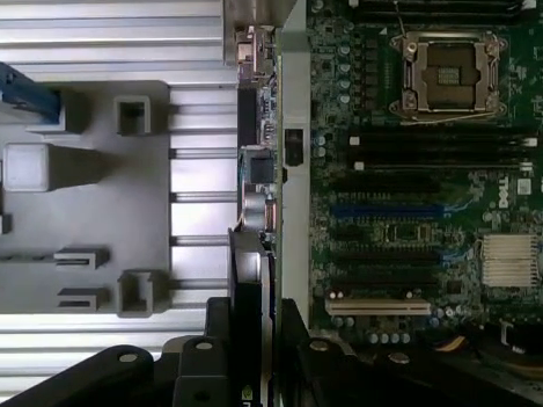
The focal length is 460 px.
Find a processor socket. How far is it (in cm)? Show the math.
Position in the image: (452, 67)
Edge pixels: (404, 75), (497, 77)
Size in pixels = sqrt((497 - 404)^2 + (77 - 75)^2) = 93 px
True size: about 8.0 cm
Distance from the camera = focal length * true size / size in pixels = 460 * 8.0 / 93 = 39.6 cm
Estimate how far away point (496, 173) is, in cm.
38.9
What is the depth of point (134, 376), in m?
0.101
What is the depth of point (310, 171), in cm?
39.0
